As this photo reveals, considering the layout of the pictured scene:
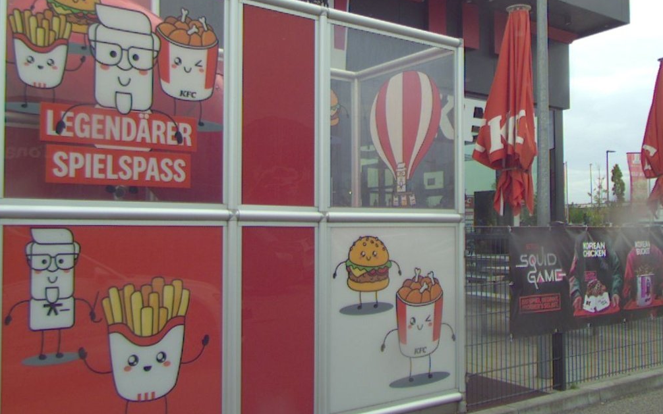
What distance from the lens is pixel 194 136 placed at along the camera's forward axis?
3.69m

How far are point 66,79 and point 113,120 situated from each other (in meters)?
0.54

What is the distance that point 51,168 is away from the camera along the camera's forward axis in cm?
305

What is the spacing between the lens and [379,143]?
5237 millimetres

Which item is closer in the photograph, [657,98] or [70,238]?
[70,238]

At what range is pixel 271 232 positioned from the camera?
147 inches

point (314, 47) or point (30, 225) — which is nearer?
point (30, 225)

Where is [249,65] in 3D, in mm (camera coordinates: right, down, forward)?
(-468, -775, 3683)

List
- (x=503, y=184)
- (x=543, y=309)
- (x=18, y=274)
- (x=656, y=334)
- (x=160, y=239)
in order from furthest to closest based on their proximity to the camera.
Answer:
1. (x=503, y=184)
2. (x=656, y=334)
3. (x=543, y=309)
4. (x=160, y=239)
5. (x=18, y=274)

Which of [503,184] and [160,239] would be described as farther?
[503,184]

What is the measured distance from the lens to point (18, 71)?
2.98 m

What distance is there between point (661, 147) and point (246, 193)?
1024cm

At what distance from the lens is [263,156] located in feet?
12.2

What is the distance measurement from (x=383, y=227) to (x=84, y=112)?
6.45ft

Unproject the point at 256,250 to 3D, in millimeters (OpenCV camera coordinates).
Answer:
(-424, 235, 3670)

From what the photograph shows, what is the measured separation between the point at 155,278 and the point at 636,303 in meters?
4.51

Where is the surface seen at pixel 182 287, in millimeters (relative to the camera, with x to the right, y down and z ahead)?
(-783, 409, 3403)

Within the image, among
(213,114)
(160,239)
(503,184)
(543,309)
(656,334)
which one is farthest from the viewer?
(503,184)

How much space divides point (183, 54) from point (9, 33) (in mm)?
857

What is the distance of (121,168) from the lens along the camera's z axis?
3.26 meters

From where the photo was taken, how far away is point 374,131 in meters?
5.34

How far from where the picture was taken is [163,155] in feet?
11.1

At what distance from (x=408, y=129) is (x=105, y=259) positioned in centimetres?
259
